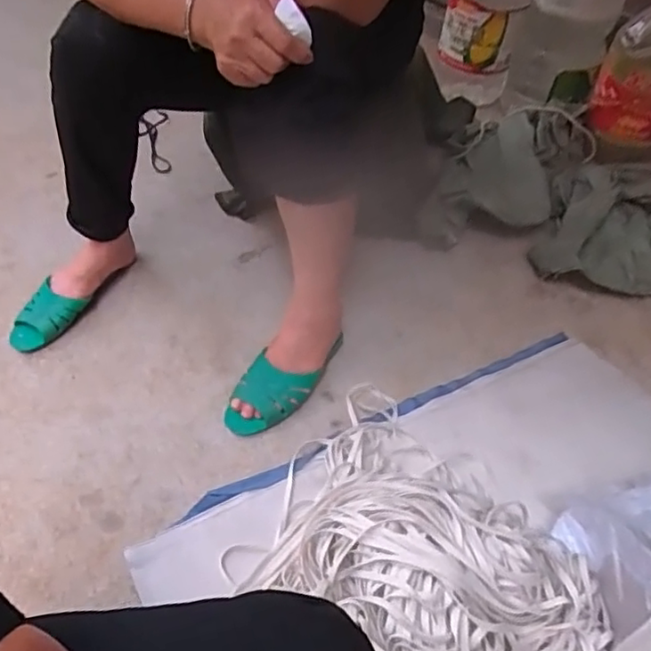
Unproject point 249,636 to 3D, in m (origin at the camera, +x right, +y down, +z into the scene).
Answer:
(-0.049, 0.197, 0.386)

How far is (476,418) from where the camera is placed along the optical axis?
942 millimetres

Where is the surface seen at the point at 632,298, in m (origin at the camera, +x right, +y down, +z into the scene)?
(0.477, -0.038, 1.113)

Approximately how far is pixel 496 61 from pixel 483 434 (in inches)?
33.98

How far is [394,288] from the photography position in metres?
1.10

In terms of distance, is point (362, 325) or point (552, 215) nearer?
point (362, 325)

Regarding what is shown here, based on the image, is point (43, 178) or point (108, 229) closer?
point (108, 229)

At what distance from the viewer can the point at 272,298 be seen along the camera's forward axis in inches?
41.98

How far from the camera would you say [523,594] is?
2.203 feet

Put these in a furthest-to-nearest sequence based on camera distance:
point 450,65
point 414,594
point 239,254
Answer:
point 450,65
point 239,254
point 414,594

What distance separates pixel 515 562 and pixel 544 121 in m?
0.86

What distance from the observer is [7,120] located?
1383mm

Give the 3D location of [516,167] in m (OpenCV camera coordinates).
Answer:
(0.324, -0.275, 1.207)

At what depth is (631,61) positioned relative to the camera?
1205mm

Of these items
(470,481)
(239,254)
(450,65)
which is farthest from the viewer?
(450,65)

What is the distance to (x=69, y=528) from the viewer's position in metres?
0.76

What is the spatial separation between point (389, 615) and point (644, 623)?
231 mm

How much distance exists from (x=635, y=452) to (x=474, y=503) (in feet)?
0.93

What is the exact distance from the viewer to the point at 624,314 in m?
1.10

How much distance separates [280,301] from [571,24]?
31.52 inches

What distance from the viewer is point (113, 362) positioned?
966 mm

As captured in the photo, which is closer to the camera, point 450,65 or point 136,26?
point 136,26

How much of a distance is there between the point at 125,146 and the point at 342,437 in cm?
50.9
